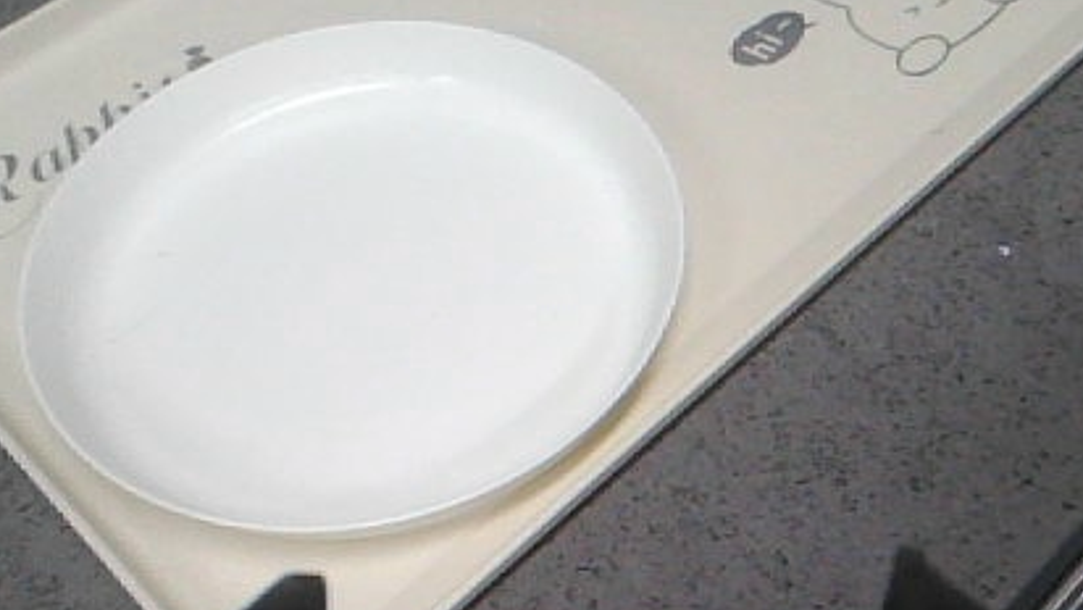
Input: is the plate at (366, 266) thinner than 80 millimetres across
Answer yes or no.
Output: no
